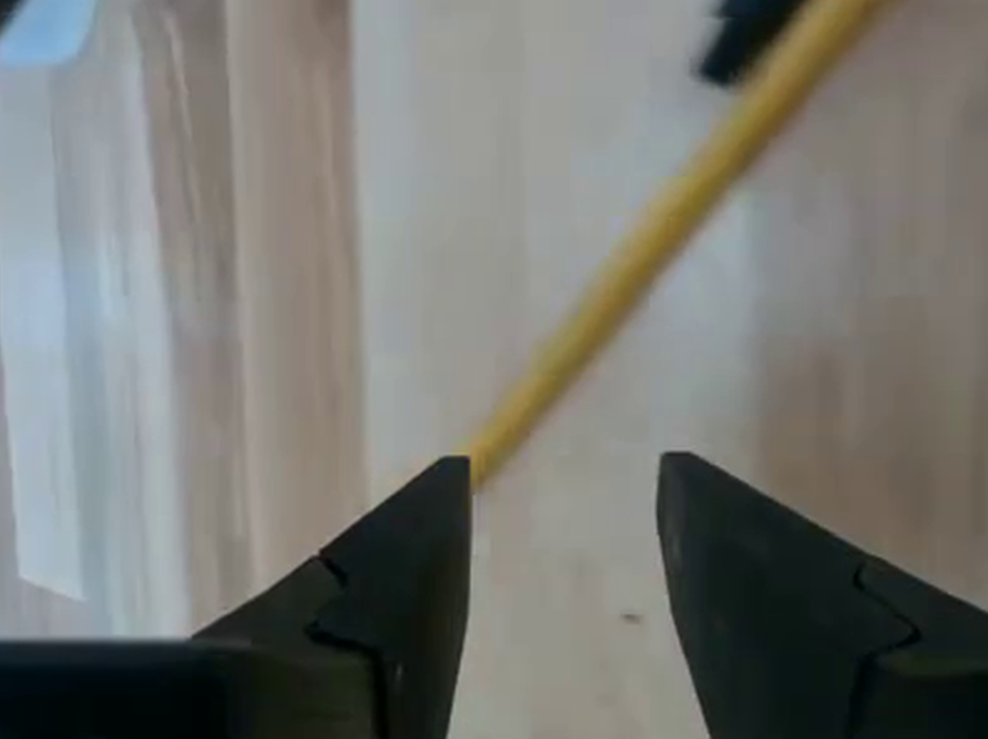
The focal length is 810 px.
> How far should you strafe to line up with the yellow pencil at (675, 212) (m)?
Right: 0.022 meters.
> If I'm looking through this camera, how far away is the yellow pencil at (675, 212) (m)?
0.145 meters.
